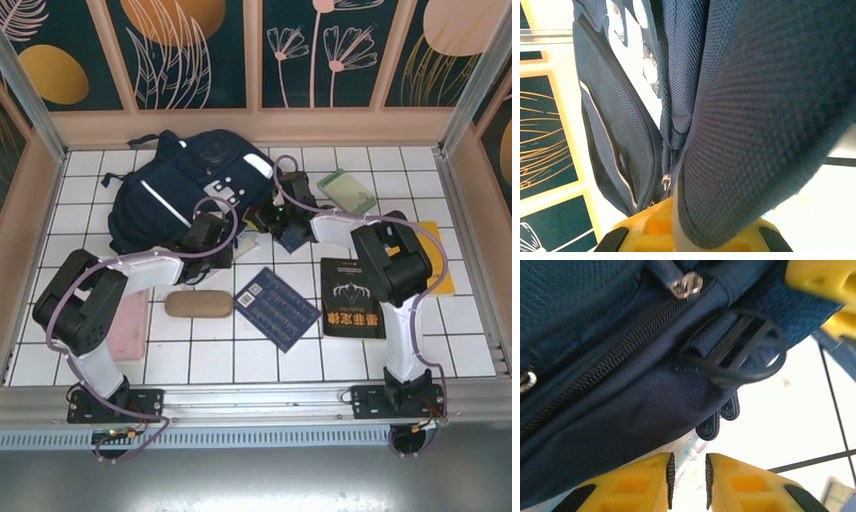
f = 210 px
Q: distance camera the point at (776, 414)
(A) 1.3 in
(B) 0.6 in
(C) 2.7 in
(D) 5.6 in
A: D
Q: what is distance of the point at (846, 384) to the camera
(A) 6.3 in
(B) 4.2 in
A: A
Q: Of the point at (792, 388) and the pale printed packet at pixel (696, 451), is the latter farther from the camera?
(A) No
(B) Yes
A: A
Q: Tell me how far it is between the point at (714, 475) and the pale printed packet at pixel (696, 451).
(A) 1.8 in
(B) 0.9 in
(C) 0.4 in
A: A
